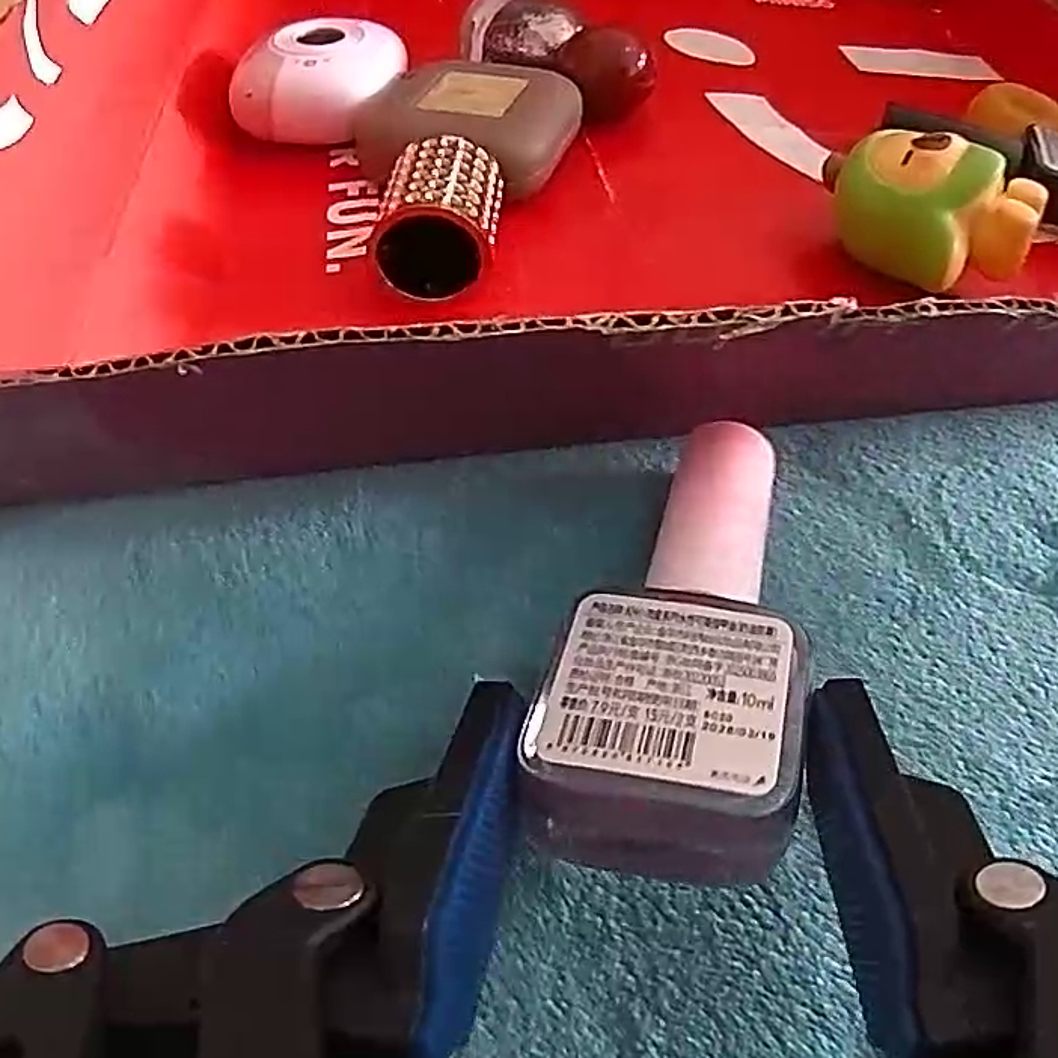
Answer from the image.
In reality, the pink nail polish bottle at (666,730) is 3.1 centimeters wide.
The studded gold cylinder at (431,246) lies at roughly 18.7 centimeters from the camera.
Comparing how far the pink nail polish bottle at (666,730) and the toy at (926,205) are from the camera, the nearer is the pink nail polish bottle.
